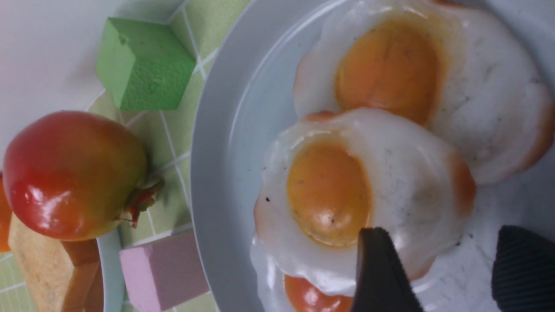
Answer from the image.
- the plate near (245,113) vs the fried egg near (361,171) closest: the fried egg
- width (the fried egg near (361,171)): 7.9 centimeters
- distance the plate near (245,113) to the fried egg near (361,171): 7.8 centimeters
